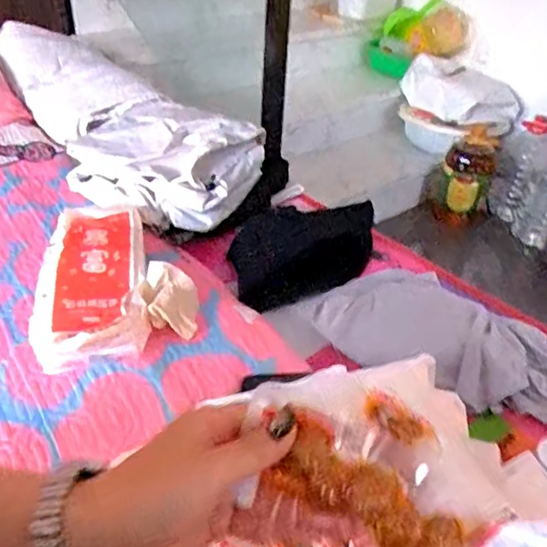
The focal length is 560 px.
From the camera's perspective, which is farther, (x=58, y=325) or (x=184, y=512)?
(x=58, y=325)

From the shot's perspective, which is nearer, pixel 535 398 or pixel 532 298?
pixel 535 398

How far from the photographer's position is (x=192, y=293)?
0.760 m

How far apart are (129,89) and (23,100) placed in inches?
9.00

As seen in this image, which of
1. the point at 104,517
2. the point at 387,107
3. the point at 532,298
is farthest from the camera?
the point at 387,107

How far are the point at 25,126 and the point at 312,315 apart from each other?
29.29 inches

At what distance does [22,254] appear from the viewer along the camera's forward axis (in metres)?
0.817

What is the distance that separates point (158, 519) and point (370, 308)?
54.3cm

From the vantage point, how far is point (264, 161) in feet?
3.326

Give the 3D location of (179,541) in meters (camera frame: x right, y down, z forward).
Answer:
(-0.046, 0.132, 0.275)

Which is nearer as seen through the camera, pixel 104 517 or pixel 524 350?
pixel 104 517

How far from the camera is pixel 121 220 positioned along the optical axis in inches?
31.98

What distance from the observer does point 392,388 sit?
0.675 meters

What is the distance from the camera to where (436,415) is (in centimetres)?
65.8

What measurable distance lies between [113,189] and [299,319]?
1.281ft

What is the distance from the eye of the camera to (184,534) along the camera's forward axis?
27.5 cm

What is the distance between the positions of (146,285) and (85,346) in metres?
0.112

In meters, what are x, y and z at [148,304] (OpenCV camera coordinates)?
(-0.158, 0.040, 0.711)

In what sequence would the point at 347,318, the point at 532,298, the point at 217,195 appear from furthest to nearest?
the point at 532,298
the point at 217,195
the point at 347,318

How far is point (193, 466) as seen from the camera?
0.922 ft

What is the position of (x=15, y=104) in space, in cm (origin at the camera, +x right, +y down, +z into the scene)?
(-52.2, -34.2, 113.2)

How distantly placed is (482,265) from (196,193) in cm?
119.7

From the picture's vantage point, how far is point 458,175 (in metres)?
1.680
